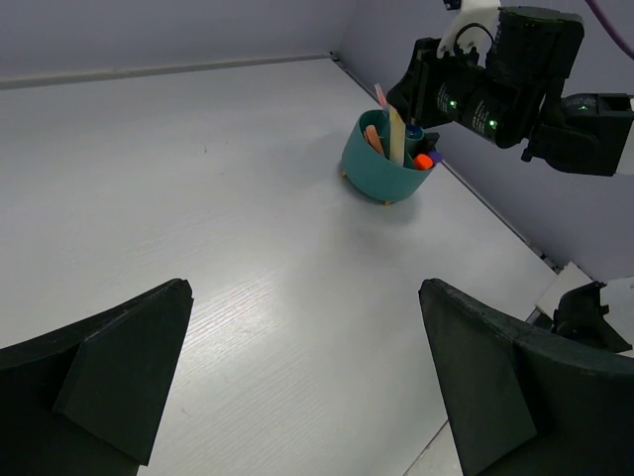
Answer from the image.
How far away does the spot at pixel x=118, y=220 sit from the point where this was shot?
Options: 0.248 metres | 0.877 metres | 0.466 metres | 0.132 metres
0.466 metres
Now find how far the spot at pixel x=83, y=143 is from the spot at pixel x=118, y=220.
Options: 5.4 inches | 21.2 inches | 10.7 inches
5.4 inches
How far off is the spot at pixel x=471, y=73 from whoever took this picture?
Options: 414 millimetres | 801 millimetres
414 millimetres
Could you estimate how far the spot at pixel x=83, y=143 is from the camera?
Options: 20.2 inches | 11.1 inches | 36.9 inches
20.2 inches
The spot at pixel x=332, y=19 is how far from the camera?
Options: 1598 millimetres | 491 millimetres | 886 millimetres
886 millimetres
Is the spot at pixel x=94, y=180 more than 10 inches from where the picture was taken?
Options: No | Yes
Yes
